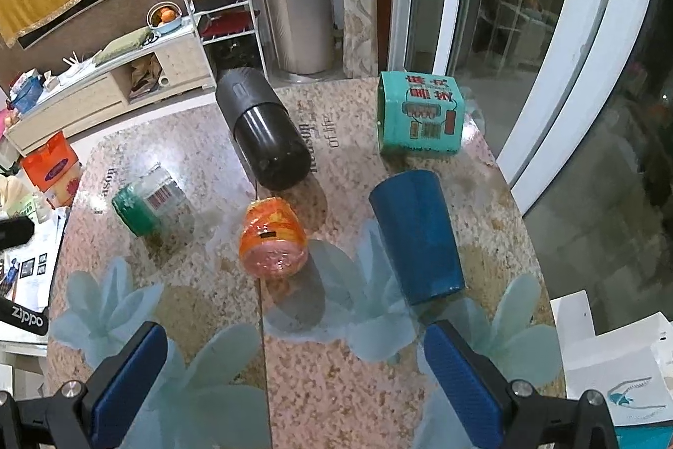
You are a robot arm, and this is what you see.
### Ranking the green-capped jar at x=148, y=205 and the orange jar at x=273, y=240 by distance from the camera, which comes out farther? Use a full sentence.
When the green-capped jar at x=148, y=205 and the orange jar at x=273, y=240 are compared by camera distance, the farther is the green-capped jar.

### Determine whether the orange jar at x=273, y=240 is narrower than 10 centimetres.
yes

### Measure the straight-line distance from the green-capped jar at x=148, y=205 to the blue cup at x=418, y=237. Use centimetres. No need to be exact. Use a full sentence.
The green-capped jar at x=148, y=205 and the blue cup are 28 centimetres apart.

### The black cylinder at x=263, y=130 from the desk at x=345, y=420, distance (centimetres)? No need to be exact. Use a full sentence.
From the black cylinder to the desk it is 30 centimetres.

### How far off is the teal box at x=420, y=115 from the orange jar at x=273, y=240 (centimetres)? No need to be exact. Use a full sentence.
From the orange jar at x=273, y=240 to the teal box it is 20 centimetres.

